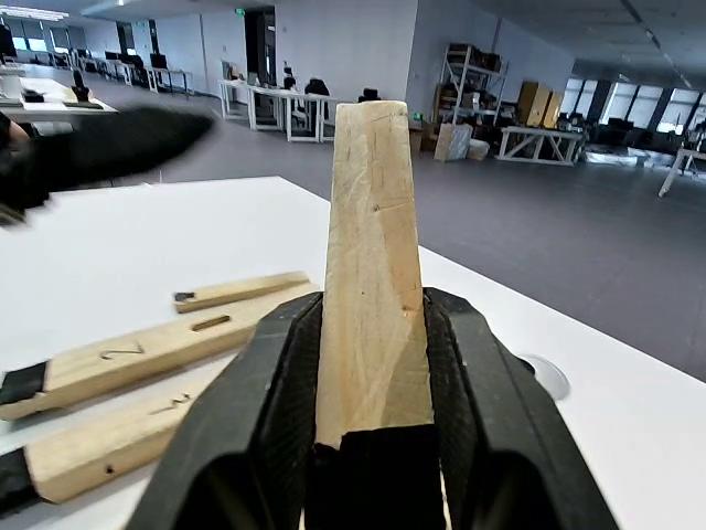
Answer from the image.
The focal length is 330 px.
quick check: pixel x=588, y=354 or pixel x=297, y=315 closer to cam? Use a full sentence.
When pixel x=588, y=354 and pixel x=297, y=315 are compared by distance to the camera, the closer is pixel x=297, y=315.

quick check: pixel x=351, y=337 or pixel x=188, y=296 closer to cam? Use a full sentence.
When pixel x=351, y=337 and pixel x=188, y=296 are compared by distance to the camera, the closer is pixel x=351, y=337.

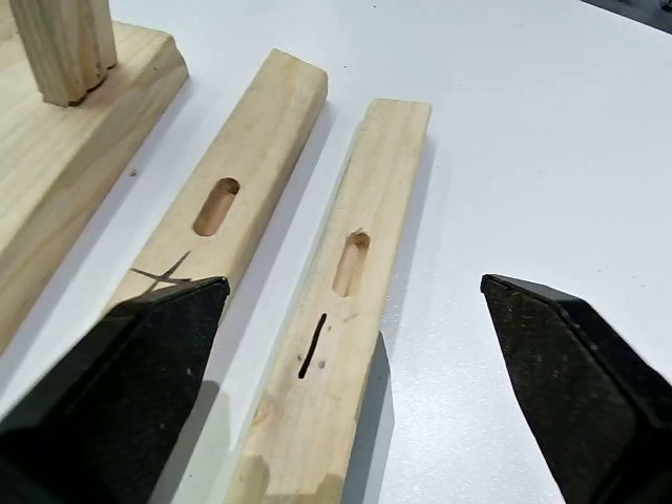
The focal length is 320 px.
quick check: pixel x=264, y=418 or pixel x=142, y=201 closer to cam? Use a full sentence.
When pixel x=264, y=418 and pixel x=142, y=201 are compared by distance to the camera, the closer is pixel x=264, y=418.

quick check: pixel x=188, y=396 or pixel x=221, y=209 closer to cam? Use a full sentence.
When pixel x=188, y=396 and pixel x=221, y=209 are compared by distance to the camera, the closer is pixel x=188, y=396.

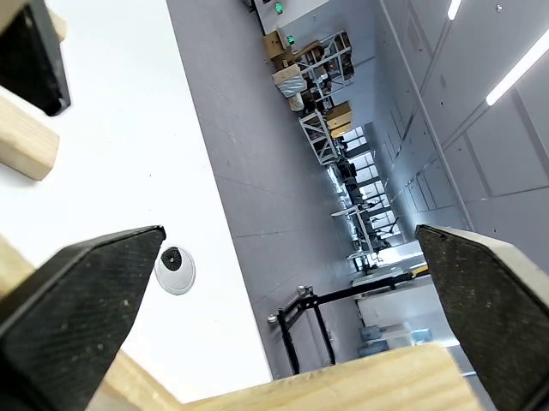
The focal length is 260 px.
quick check: pixel x=36, y=259 or pixel x=507, y=353 closer to cam? Use a full sentence.
When pixel x=36, y=259 and pixel x=507, y=353 are compared by distance to the camera, the closer is pixel x=507, y=353.

quick check: pixel x=140, y=149 or pixel x=177, y=121 closer to cam? Use a full sentence.
When pixel x=140, y=149 and pixel x=177, y=121 are compared by distance to the camera, the closer is pixel x=140, y=149.

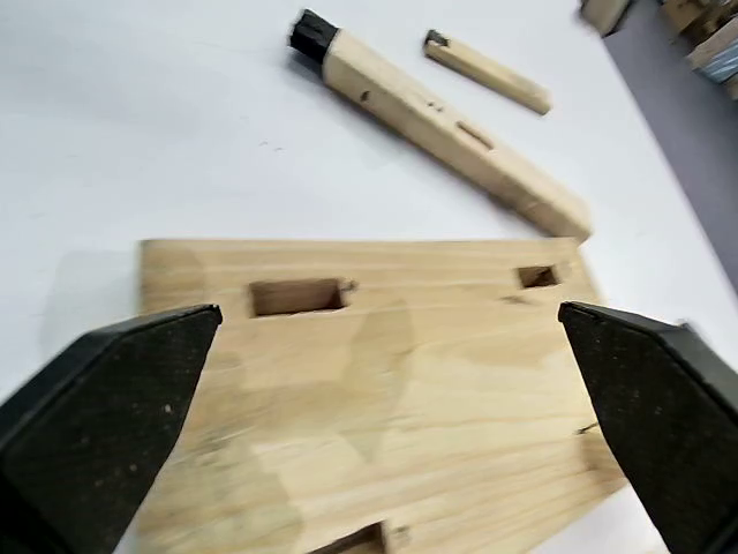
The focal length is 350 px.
quick check: pixel x=669, y=423 or pixel x=265, y=517 closer to cam? Use a full sentence.
When pixel x=669, y=423 and pixel x=265, y=517 are compared by distance to the camera, the closer is pixel x=669, y=423.

quick check: pixel x=114, y=306 or pixel x=136, y=459 closer to cam? Use a full sentence.
When pixel x=114, y=306 and pixel x=136, y=459 are compared by distance to the camera, the closer is pixel x=136, y=459.

